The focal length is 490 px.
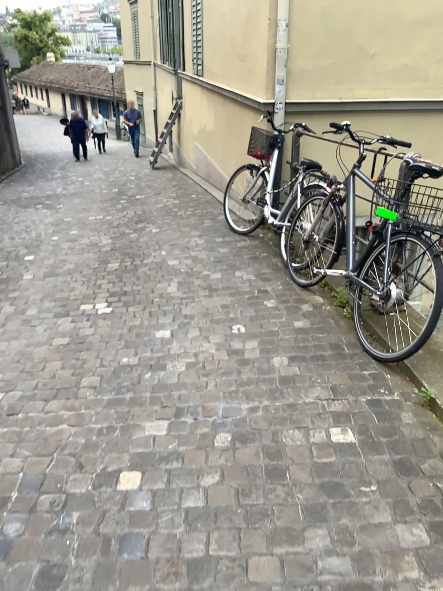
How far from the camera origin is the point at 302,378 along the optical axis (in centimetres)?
254

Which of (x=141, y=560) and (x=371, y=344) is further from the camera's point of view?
(x=371, y=344)

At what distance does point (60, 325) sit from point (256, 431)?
66.1 inches

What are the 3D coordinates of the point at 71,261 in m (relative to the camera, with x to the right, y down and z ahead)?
(-1.36, -0.26, 4.50)

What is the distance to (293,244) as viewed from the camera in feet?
14.3

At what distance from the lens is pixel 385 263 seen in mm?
2783

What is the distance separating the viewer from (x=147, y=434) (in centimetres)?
219

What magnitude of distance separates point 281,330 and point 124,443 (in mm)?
1276

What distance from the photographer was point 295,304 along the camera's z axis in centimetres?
340

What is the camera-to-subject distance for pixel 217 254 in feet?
14.7

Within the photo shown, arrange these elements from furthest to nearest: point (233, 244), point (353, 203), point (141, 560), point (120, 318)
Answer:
point (233, 244)
point (120, 318)
point (353, 203)
point (141, 560)

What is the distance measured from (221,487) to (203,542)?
0.84 ft

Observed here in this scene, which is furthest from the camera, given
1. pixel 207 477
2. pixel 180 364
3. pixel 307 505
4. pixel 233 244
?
pixel 233 244

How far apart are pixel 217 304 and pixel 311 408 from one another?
131 centimetres

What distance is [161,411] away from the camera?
2338mm

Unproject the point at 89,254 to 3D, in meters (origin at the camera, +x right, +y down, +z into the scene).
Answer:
(-1.23, -0.33, 4.67)

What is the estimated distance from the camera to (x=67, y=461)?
2045mm

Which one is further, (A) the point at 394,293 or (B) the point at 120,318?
(B) the point at 120,318

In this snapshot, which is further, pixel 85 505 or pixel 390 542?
pixel 85 505

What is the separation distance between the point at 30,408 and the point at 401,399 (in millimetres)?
1789

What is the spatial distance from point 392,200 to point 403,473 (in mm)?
1623

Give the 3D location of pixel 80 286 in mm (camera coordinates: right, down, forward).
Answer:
(-1101, -22, 3896)

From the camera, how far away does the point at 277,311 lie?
3.31 m
